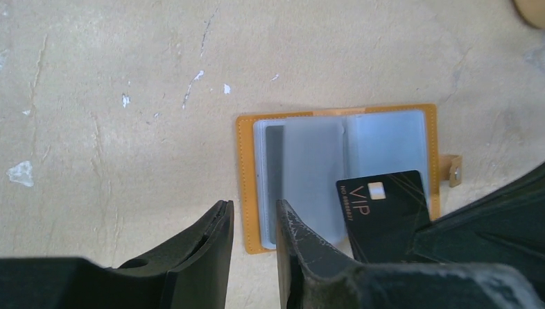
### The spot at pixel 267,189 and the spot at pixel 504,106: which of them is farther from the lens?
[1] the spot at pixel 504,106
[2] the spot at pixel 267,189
1

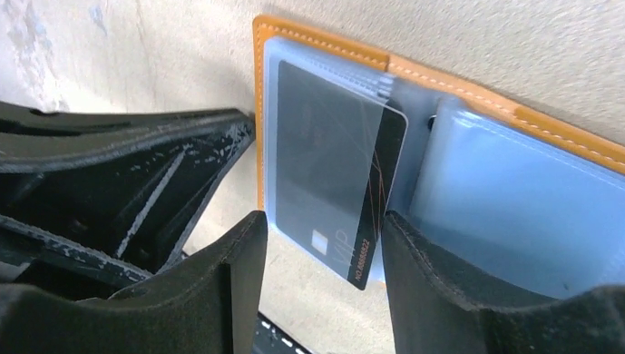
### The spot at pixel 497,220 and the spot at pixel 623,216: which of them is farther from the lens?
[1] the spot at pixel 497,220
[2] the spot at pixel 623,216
1

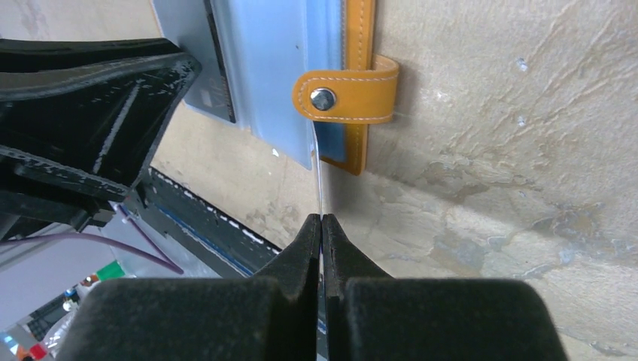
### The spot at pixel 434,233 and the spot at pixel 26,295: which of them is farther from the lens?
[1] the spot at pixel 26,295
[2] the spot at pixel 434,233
1

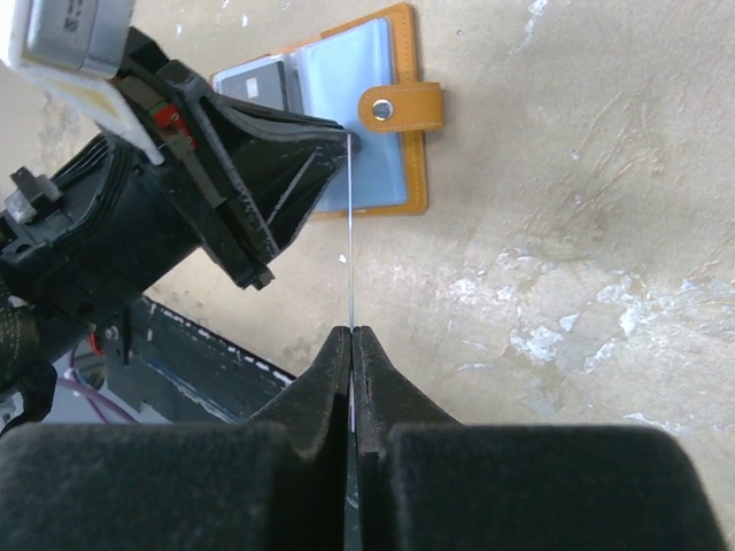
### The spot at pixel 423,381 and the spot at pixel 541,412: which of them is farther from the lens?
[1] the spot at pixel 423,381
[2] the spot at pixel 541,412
1

